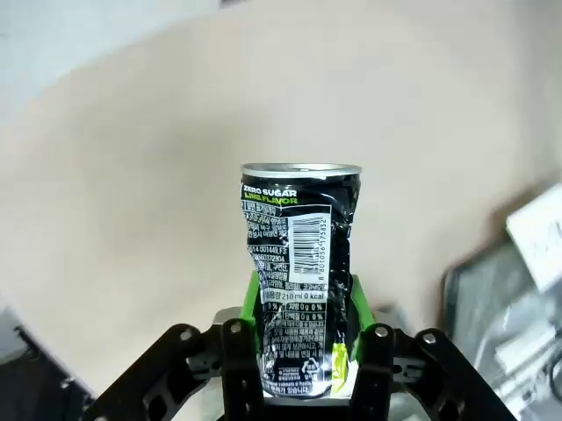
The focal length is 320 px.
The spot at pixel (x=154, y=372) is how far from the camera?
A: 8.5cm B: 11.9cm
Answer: A
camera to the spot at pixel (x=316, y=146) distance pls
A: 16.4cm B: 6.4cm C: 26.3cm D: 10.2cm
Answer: C
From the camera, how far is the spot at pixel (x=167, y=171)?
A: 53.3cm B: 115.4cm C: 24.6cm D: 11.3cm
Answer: C
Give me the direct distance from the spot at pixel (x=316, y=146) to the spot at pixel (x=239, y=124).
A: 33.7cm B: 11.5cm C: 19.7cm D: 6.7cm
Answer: D
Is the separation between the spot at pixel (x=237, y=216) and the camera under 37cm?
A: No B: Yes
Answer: B
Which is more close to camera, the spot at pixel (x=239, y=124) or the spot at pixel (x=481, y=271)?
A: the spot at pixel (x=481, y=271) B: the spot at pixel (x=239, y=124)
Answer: B
